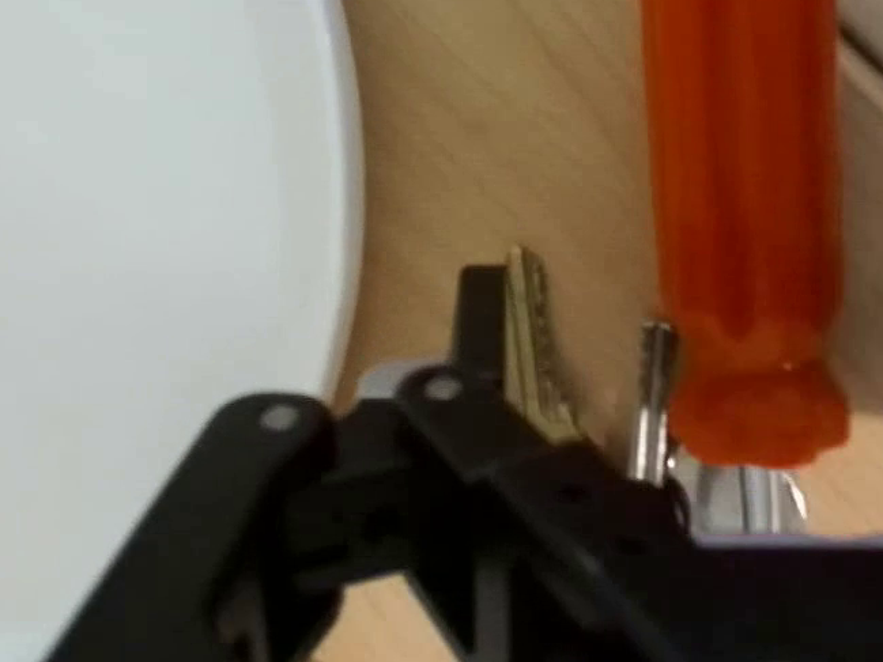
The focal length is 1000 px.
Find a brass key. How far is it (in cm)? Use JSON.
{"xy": [532, 341], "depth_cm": 18.1}
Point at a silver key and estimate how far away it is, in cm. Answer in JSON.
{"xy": [649, 401], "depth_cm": 17.8}
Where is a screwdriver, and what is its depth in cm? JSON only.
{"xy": [750, 157], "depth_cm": 15.5}
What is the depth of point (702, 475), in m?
0.18
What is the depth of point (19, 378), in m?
0.24
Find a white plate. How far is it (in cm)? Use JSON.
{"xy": [76, 116], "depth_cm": 21.6}
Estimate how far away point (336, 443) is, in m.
0.11
